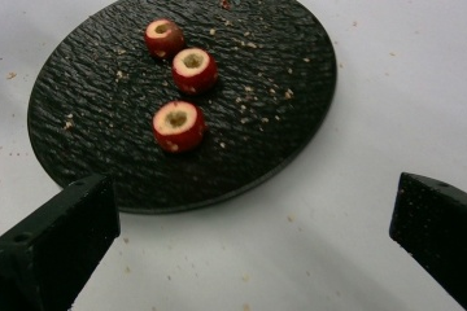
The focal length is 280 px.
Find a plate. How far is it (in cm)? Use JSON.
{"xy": [103, 87], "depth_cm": 20.8}
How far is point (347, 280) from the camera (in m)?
0.137
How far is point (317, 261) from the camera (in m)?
0.143
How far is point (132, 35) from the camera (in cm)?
23.1
